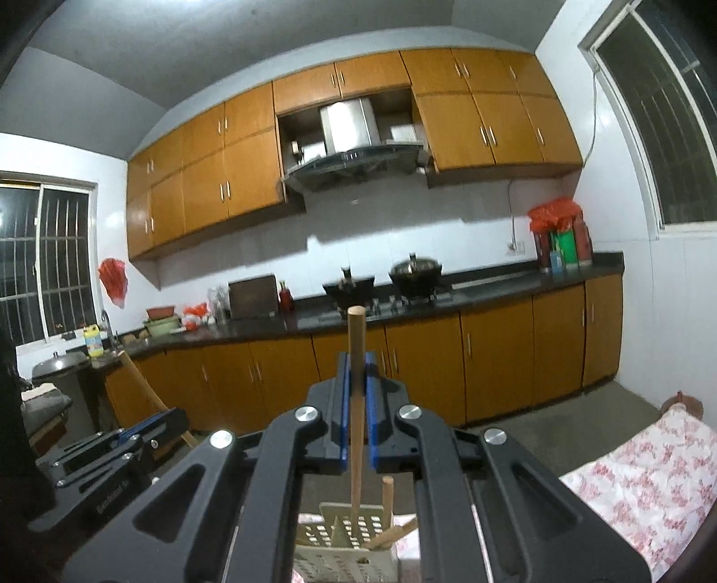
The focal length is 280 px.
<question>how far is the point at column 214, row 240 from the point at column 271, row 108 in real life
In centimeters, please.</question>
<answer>~115.8 centimeters</answer>
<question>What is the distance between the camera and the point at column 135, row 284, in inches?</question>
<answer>~74.1 inches</answer>
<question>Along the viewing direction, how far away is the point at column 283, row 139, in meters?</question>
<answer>~1.596 meters</answer>
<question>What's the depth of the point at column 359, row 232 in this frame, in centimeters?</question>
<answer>~188.2 centimeters</answer>
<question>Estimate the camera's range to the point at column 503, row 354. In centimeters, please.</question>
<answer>~127.2 centimeters</answer>
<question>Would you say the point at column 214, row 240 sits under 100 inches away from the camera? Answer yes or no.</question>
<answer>yes</answer>
